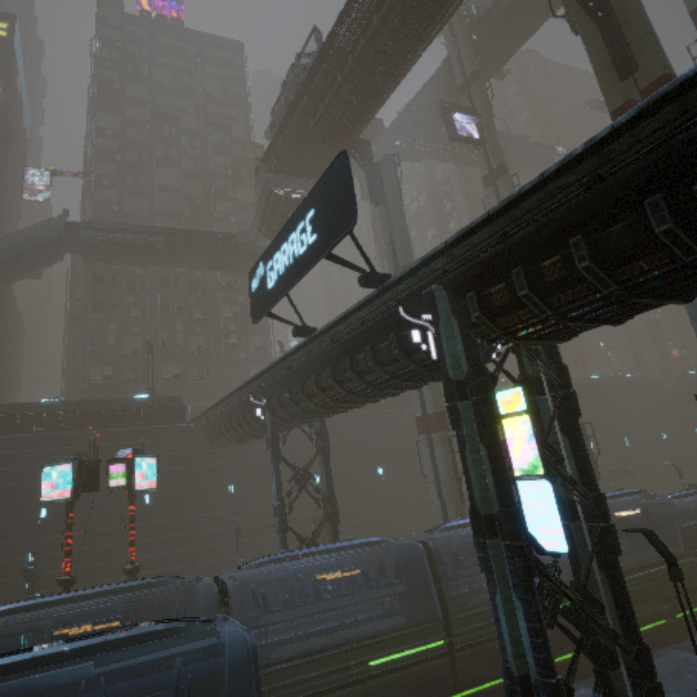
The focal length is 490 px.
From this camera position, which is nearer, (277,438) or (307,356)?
(307,356)

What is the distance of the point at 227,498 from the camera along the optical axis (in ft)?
113

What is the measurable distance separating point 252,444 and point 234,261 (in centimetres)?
1634

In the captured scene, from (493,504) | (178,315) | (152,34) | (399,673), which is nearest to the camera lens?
(493,504)

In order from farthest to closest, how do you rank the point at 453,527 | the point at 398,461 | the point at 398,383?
1. the point at 398,461
2. the point at 453,527
3. the point at 398,383

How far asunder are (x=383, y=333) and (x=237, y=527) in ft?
67.5

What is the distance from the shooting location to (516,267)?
10.2 metres

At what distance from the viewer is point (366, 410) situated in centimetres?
4180

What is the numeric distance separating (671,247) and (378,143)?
50872 mm

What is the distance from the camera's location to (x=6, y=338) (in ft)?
139

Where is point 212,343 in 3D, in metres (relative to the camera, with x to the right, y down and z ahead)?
(-13.54, -0.61, 47.55)

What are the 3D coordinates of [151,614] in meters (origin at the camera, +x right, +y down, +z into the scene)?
(-12.17, 16.12, 30.67)

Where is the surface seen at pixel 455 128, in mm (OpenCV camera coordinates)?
(7944, -16693, 36563)

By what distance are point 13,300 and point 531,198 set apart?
4958 centimetres

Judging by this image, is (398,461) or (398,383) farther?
(398,461)

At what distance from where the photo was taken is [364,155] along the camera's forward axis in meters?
32.4

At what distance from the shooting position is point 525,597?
10775 millimetres

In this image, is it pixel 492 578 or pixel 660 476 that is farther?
pixel 660 476

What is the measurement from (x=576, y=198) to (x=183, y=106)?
5669 centimetres

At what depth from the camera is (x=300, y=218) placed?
13.4m

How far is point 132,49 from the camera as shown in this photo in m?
52.3

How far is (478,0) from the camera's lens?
133 feet

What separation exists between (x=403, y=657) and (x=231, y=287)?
37483mm
